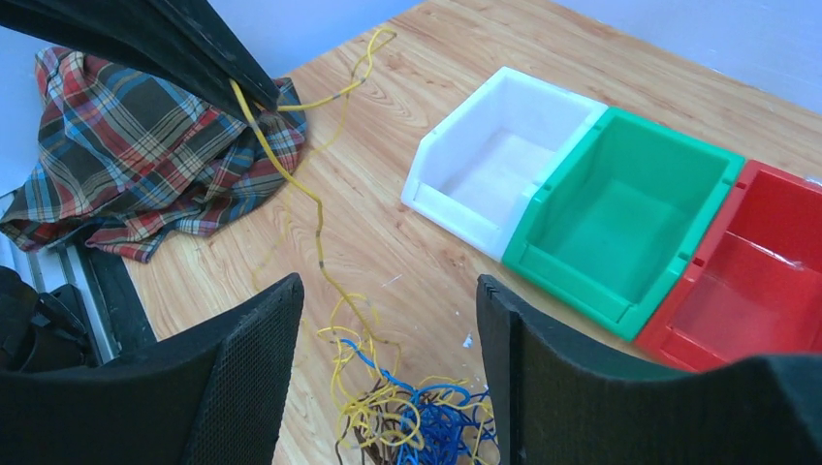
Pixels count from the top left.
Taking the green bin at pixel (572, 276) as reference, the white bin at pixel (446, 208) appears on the left side in the photo.
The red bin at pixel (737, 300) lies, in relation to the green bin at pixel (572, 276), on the right side of it in the image.
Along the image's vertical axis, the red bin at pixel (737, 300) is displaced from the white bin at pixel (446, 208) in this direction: down.
